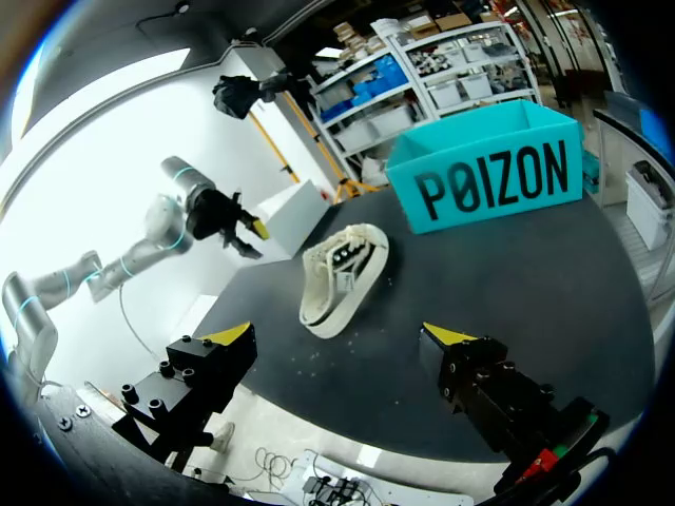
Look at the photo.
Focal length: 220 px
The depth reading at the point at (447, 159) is 31.6 centimetres.
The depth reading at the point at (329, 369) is 31.1 centimetres.
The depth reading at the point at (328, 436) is 79.8 centimetres.
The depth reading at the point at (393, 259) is 42.9 centimetres.
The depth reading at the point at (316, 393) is 28.5 centimetres.
